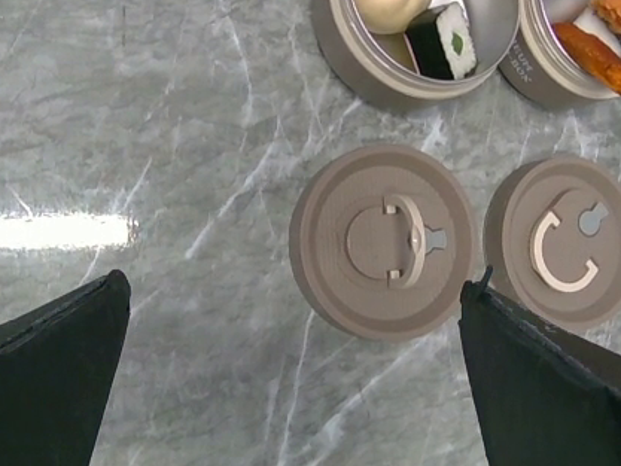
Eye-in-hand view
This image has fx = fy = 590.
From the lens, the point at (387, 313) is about 34 centimeters away.
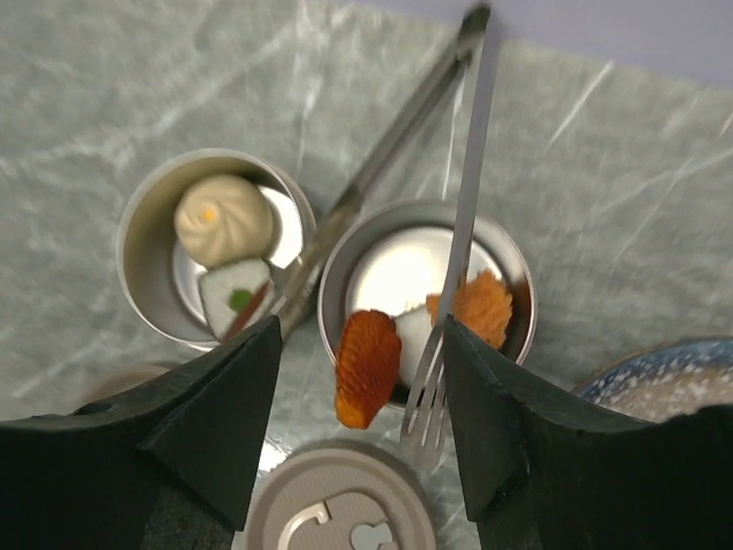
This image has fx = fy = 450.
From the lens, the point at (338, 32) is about 31 centimeters away.
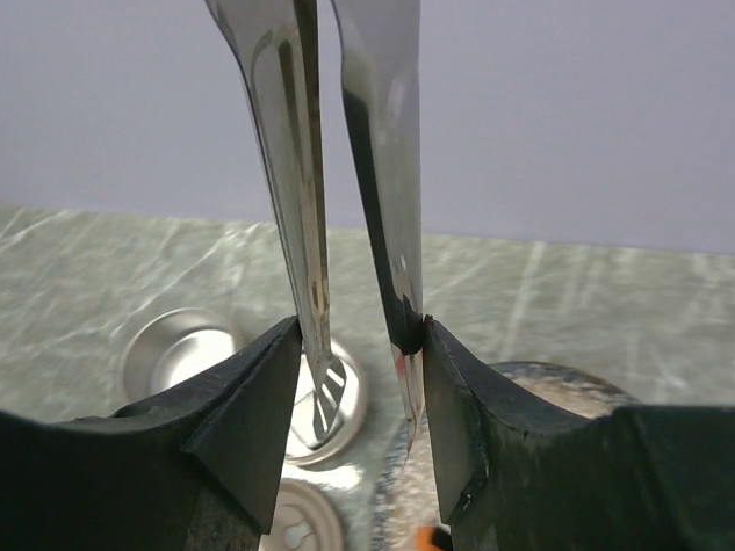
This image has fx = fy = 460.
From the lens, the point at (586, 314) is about 45 centimeters away.
